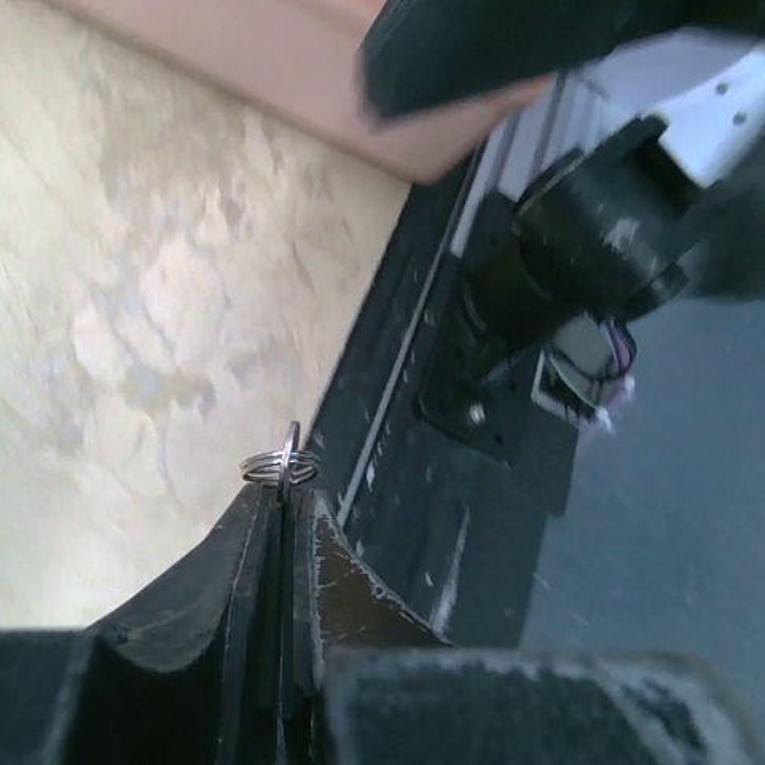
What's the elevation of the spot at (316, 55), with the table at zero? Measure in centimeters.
~6.8 cm
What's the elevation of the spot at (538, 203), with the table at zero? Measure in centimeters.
~11.9 cm
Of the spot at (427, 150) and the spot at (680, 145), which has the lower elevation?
the spot at (427, 150)
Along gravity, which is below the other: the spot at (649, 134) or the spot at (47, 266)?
the spot at (47, 266)
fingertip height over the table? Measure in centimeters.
~18.7 cm
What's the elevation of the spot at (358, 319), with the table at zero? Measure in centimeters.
~0.0 cm
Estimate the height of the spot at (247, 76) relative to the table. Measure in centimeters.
~2.5 cm
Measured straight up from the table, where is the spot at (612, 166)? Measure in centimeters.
~14.4 cm
